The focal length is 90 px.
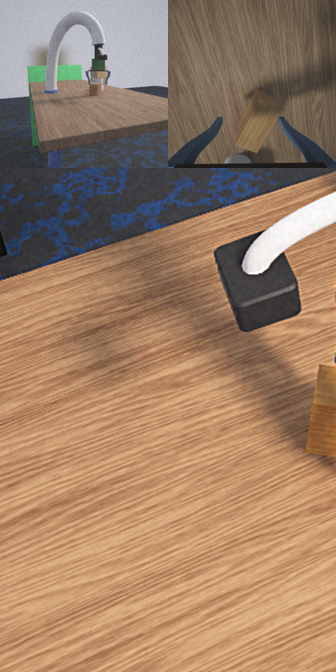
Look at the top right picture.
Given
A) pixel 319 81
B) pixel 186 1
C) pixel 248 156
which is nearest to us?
pixel 186 1

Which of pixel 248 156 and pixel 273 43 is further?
pixel 248 156

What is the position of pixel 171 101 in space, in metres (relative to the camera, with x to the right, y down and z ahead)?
(-0.164, 0.035, 0.191)

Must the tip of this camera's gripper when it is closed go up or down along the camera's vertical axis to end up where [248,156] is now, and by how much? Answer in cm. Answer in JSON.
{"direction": "down", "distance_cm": 12.3}

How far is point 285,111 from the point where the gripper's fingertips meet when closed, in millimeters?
101

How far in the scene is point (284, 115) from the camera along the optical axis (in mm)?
212

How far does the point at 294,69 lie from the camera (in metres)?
0.192

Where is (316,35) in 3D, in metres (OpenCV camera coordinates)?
(0.123, -0.094, 0.180)

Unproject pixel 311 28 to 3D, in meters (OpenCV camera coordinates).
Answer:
(0.111, -0.105, 0.177)

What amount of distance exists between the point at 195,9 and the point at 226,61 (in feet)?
0.325

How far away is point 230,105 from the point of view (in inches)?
7.88

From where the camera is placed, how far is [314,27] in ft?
0.583

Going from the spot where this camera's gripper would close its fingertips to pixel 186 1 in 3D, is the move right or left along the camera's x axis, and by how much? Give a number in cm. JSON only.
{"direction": "left", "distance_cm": 10.9}

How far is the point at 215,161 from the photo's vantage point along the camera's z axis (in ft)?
0.748

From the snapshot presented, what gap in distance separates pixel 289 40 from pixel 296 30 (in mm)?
21

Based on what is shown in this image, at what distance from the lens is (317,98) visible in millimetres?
208

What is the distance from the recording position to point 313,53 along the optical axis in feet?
0.615

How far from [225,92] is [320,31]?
22.1cm

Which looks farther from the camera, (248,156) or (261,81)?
(248,156)

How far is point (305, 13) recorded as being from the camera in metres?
0.172

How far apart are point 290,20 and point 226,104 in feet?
0.671

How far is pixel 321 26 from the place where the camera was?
178mm

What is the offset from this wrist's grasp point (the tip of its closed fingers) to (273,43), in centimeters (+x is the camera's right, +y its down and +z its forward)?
(4.3, -13.3, 3.3)

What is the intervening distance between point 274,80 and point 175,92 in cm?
20.2

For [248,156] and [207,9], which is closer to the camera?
[207,9]

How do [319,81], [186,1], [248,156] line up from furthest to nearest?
[248,156]
[319,81]
[186,1]

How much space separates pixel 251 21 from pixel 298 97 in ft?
0.587
